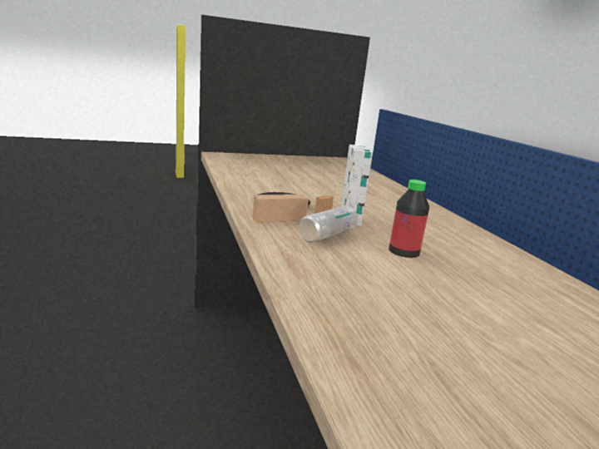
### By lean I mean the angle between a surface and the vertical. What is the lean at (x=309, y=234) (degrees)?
approximately 0°

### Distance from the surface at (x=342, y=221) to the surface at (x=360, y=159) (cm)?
approximately 14.7cm

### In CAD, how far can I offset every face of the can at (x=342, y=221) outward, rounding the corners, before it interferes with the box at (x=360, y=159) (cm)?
approximately 1.9cm

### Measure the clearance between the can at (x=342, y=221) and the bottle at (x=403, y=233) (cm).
approximately 8.6cm

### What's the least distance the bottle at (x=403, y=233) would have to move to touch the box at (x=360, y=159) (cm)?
approximately 11.6cm

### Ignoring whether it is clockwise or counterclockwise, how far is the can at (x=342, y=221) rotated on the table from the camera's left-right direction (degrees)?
approximately 48°

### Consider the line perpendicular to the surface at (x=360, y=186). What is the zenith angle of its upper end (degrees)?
approximately 90°

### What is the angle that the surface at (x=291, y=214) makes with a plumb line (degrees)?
approximately 0°

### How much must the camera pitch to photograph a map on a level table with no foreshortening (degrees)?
approximately 71°

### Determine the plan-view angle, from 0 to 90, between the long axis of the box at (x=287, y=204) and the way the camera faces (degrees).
approximately 66°

